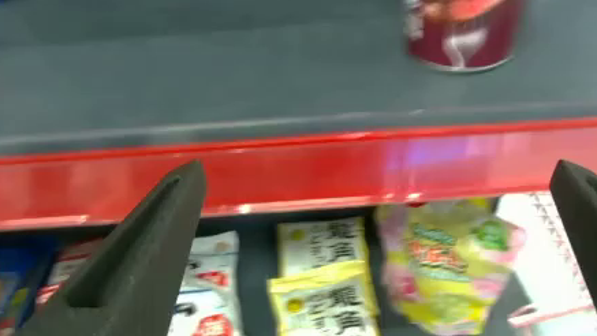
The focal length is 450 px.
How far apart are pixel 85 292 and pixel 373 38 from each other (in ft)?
0.851

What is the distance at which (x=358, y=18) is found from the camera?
327 millimetres

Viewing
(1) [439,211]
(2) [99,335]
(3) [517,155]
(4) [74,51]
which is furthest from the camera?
(1) [439,211]

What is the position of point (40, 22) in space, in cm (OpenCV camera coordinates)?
(-20.0, -11.3, 37.2)

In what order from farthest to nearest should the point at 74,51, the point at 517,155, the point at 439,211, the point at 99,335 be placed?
the point at 439,211, the point at 74,51, the point at 517,155, the point at 99,335

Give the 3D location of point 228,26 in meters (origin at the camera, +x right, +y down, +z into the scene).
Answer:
(-0.050, -0.102, 0.336)

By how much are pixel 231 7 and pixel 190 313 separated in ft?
1.178

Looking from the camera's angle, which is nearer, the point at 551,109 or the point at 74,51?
the point at 551,109

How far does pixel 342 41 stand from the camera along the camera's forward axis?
301mm

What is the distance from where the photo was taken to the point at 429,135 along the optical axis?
0.725 ft

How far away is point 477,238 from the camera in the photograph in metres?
0.461

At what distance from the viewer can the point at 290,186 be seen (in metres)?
0.229

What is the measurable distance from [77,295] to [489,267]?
1.478 feet

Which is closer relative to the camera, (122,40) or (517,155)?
(517,155)

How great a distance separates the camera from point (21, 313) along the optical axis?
2.071 feet

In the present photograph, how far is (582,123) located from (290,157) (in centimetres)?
15.1

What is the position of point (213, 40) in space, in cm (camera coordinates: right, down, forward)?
(-5.8, -8.8, 32.0)

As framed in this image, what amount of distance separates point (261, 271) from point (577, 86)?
491mm

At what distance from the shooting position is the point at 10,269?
2.161 ft

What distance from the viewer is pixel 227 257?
2.149 feet

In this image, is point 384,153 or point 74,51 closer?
point 384,153

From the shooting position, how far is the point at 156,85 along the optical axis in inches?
10.90
